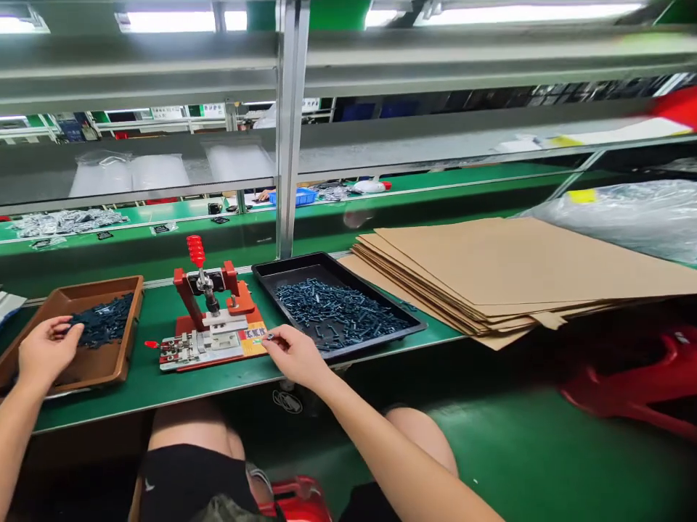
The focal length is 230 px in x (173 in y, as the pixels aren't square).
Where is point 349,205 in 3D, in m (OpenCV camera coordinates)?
(0.002, -0.585, 1.994)

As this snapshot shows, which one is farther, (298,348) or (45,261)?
(45,261)

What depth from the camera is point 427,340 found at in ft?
2.051

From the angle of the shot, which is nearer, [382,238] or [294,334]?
[294,334]

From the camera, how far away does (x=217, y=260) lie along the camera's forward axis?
1.143 metres

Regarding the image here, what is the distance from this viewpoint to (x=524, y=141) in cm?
94.6

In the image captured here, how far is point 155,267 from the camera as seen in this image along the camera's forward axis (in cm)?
93.8

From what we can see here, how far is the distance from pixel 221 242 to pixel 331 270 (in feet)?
2.255

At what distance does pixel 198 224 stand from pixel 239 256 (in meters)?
0.374

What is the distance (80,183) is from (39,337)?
18.02 inches

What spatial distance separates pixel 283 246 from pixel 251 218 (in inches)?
25.49

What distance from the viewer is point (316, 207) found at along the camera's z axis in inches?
70.98

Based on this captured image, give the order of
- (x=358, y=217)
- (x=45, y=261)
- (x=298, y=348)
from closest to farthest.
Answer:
(x=298, y=348) → (x=45, y=261) → (x=358, y=217)

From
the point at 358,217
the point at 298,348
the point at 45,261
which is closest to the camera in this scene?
the point at 298,348

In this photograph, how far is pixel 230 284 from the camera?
373mm

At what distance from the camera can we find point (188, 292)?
0.345 metres

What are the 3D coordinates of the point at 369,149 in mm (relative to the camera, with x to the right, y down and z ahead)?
(54, -437, 762)

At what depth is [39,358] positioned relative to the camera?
18.3 centimetres

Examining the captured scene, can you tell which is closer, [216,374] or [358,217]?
[216,374]

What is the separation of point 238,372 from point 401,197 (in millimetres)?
1704

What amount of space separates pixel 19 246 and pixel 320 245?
1437 mm

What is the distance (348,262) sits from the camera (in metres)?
0.851

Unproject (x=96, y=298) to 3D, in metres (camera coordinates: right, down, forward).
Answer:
(-0.691, 0.149, 0.432)
